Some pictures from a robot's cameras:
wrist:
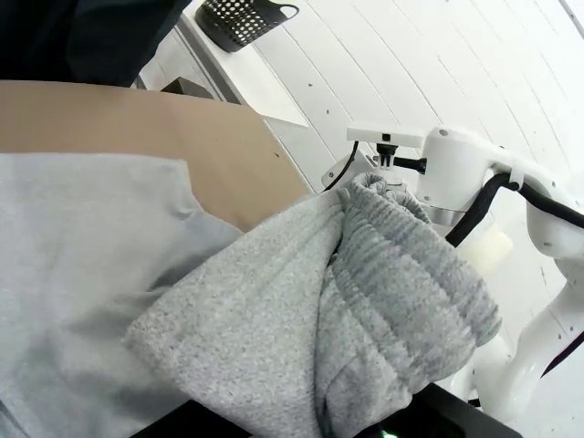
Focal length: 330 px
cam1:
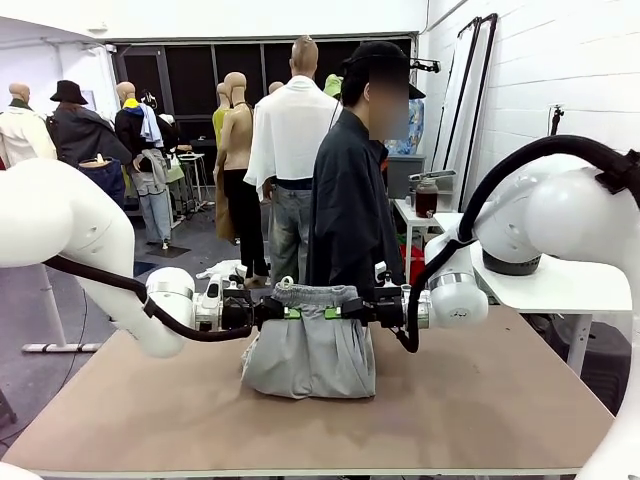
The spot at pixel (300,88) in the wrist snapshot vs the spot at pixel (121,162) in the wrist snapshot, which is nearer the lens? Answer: The spot at pixel (121,162) in the wrist snapshot is the nearer one.
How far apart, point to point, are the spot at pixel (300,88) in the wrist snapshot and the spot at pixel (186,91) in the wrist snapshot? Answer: Close to 68.2 centimeters.
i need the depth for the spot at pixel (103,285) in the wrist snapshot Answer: 20.5 centimeters or so.
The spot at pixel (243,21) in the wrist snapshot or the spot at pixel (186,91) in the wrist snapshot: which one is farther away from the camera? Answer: The farther one is the spot at pixel (186,91) in the wrist snapshot.
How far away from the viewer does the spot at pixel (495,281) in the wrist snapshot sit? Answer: 156.0 centimeters or so.
